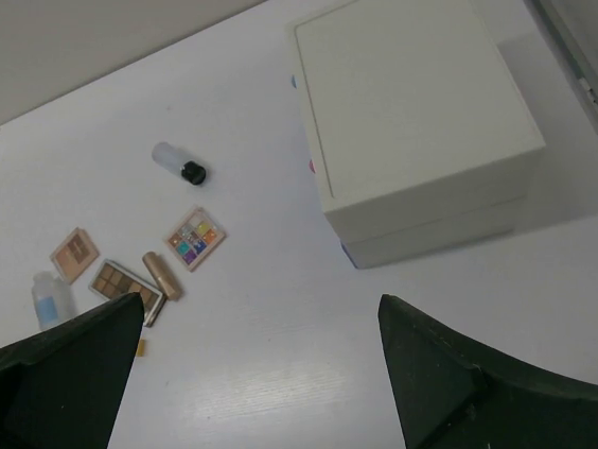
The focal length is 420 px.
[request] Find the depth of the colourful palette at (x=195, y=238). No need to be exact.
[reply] 58 cm
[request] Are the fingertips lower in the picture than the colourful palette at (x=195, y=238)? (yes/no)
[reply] yes
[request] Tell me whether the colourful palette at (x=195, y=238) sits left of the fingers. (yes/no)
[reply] yes
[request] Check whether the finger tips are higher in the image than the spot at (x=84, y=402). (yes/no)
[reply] yes
